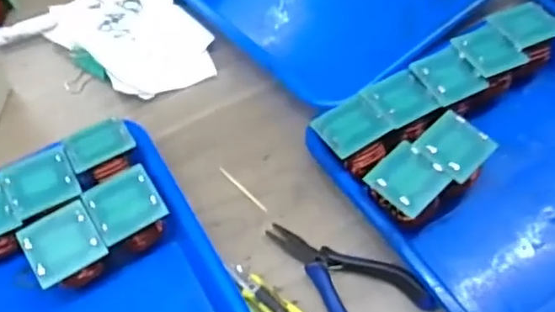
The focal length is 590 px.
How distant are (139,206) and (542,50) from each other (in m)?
0.348

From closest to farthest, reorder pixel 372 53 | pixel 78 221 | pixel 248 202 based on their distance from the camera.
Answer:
pixel 78 221, pixel 248 202, pixel 372 53

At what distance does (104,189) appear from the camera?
418 millimetres

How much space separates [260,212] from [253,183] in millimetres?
28

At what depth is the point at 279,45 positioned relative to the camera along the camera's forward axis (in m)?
0.533

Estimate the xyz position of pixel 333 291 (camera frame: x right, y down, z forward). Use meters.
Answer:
(0.039, 0.095, 0.409)

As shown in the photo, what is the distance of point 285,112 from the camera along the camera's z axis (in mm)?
511

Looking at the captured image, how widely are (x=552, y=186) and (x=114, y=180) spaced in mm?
334

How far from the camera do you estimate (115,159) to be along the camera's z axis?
0.439 m

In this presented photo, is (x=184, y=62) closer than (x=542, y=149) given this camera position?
No

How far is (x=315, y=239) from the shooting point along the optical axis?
1.448 ft

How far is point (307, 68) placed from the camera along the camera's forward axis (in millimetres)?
509

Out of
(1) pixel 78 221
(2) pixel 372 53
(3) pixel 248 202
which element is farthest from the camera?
(2) pixel 372 53

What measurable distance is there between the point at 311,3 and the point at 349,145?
0.689ft

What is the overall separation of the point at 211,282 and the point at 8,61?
313 millimetres

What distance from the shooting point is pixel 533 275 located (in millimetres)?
414

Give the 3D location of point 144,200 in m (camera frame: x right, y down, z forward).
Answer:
(-0.094, 0.032, 0.413)

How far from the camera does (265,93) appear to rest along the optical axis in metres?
0.522

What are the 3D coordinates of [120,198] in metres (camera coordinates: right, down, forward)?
(-0.110, 0.030, 0.414)

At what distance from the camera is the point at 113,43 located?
1.822 ft

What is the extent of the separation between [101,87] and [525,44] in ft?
1.206

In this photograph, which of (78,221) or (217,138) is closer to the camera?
(78,221)

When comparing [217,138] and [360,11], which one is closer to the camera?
[217,138]
